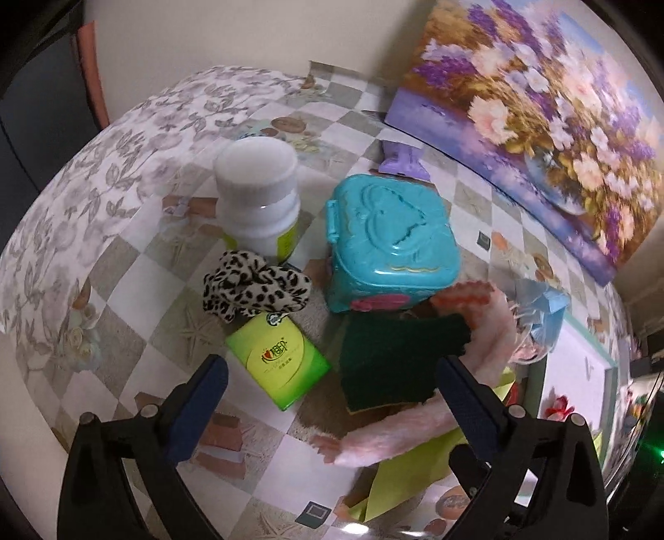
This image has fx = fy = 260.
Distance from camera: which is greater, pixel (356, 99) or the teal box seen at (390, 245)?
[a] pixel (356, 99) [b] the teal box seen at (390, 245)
a
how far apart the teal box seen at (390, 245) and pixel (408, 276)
2.0 centimeters
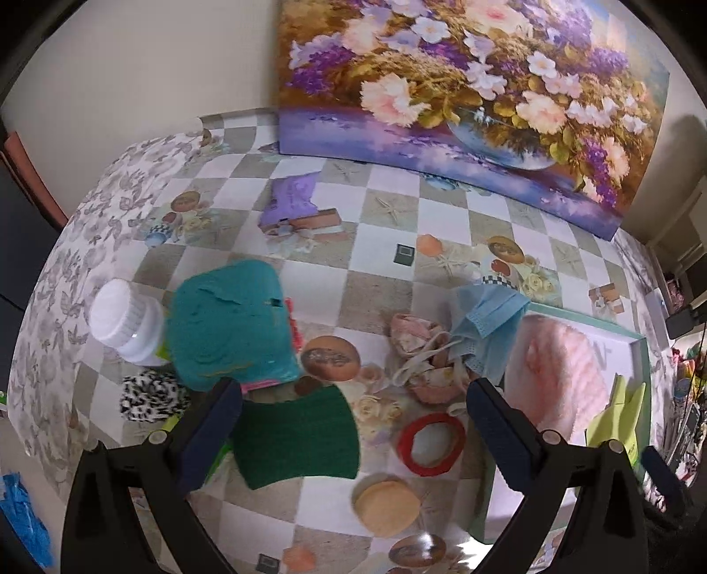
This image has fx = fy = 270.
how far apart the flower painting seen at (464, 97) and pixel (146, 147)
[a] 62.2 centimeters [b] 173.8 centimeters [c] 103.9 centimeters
a
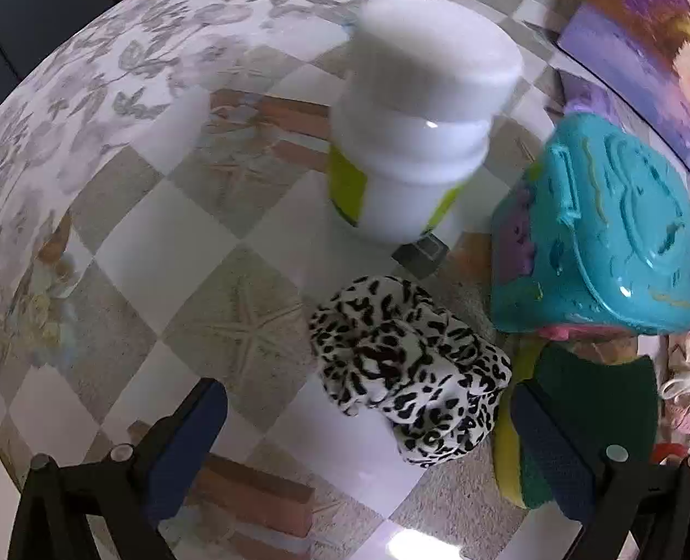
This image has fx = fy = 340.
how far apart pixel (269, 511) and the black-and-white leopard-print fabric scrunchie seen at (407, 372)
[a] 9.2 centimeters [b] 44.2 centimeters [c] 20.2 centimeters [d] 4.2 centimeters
a
